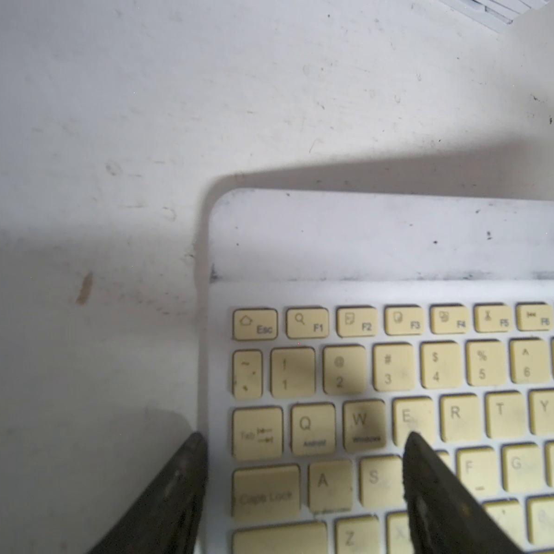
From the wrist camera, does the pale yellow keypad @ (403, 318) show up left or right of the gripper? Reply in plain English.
Right, I think.
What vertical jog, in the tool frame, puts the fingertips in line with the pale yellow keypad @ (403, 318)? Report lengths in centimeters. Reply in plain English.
Move 3.1 cm up.
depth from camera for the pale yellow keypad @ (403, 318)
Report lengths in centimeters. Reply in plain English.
Around 9.9 cm.
